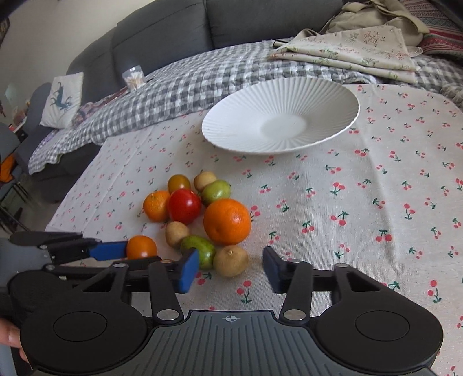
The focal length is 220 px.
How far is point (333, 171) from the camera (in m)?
0.214
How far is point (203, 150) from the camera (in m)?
0.315
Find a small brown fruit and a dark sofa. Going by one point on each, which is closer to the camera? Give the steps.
Small brown fruit: at (231, 260), depth ≈ 16.3 cm
Dark sofa: at (162, 38), depth ≈ 76.5 cm
Depths: 16.3 < 76.5
Closer: small brown fruit
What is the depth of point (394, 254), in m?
0.134
